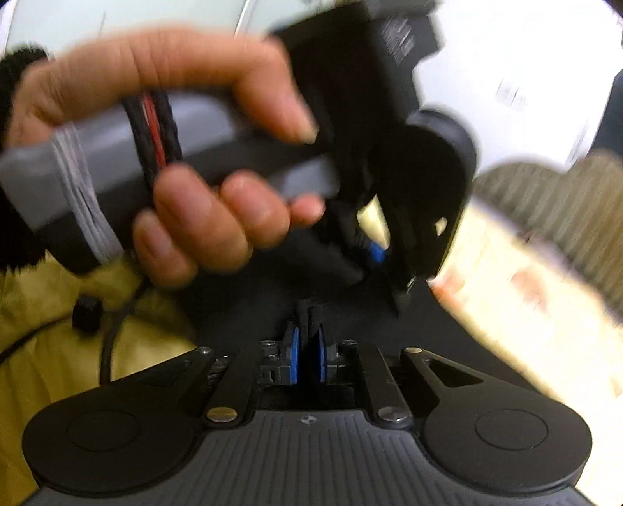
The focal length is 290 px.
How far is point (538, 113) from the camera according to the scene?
2.916 feet

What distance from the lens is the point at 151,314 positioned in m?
0.143

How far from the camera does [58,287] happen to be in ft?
0.413

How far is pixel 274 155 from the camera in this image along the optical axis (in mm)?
96

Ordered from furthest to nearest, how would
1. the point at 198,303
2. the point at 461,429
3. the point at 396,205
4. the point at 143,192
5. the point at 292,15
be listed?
1. the point at 292,15
2. the point at 198,303
3. the point at 396,205
4. the point at 143,192
5. the point at 461,429

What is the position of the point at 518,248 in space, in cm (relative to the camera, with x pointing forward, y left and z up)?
(58.5, -51.6, 3.2)

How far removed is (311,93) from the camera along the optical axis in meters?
0.100

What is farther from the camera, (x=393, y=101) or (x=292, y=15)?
(x=292, y=15)

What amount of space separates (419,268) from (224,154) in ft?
0.366

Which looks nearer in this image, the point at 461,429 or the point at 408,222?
the point at 461,429

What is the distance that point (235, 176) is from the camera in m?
0.087

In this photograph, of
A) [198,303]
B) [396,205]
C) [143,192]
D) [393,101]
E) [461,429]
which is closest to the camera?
[461,429]

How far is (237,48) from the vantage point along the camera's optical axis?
0.065 metres

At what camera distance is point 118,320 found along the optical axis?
5.09 inches

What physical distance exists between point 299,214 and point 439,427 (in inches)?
3.44

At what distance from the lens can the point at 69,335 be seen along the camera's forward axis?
11.0cm

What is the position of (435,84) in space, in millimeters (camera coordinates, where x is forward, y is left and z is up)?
(1151, -626, 874)

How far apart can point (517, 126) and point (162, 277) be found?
1474 millimetres

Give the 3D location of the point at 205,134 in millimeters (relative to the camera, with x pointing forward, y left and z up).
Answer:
(75, 30, 36)

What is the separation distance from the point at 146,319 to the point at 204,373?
0.085 metres

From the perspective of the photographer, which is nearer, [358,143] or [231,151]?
[231,151]

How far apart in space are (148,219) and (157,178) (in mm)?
12

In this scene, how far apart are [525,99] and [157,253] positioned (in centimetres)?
152.1
